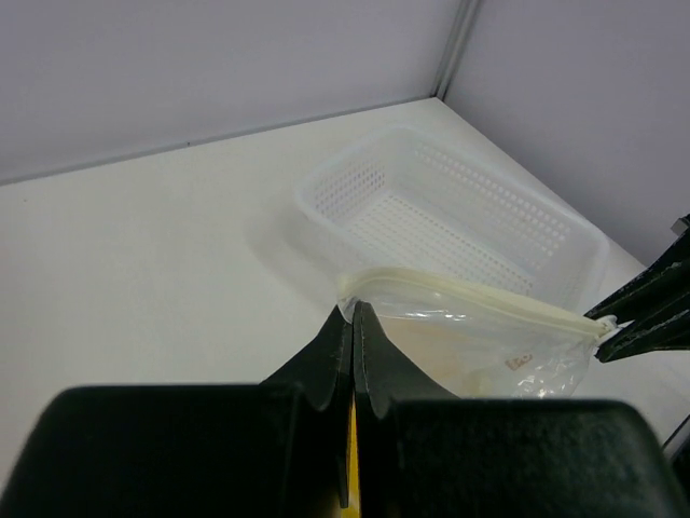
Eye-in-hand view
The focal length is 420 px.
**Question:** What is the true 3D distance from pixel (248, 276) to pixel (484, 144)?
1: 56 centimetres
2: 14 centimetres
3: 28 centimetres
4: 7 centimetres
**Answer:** 1: 56 centimetres

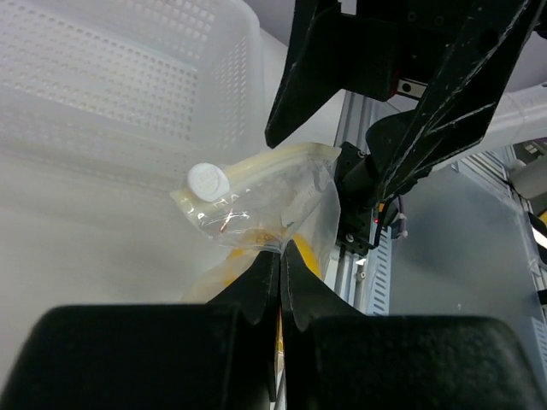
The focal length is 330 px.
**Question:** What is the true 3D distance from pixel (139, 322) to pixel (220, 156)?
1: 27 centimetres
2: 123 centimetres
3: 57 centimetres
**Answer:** 1: 27 centimetres

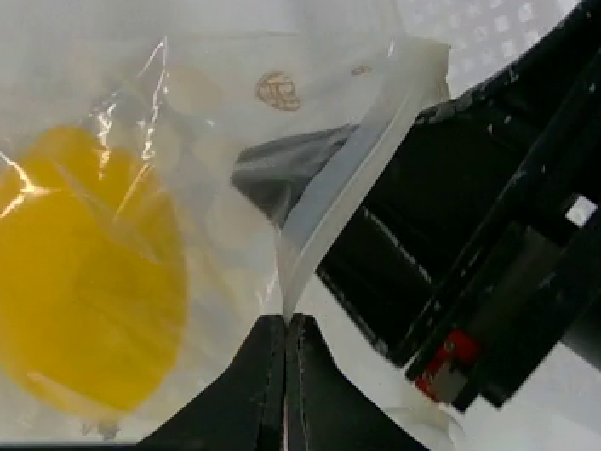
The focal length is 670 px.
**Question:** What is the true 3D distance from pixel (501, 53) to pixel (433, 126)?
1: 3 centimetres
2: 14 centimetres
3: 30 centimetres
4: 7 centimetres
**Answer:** 2: 14 centimetres

